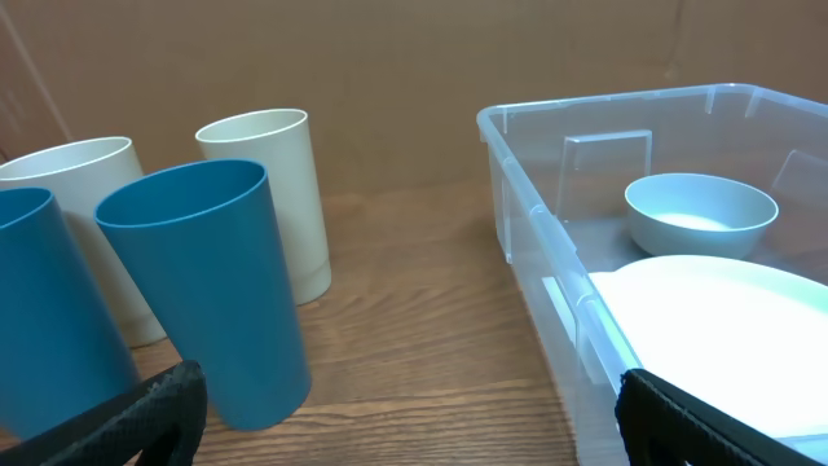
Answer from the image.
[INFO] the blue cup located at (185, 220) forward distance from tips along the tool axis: 11.0 cm
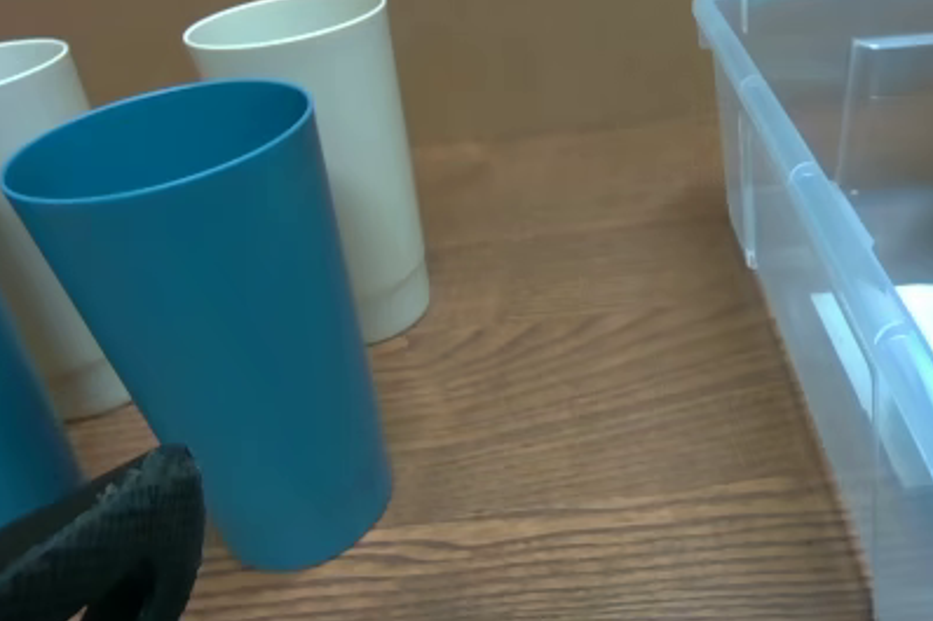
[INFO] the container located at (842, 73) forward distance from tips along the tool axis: 36.5 cm
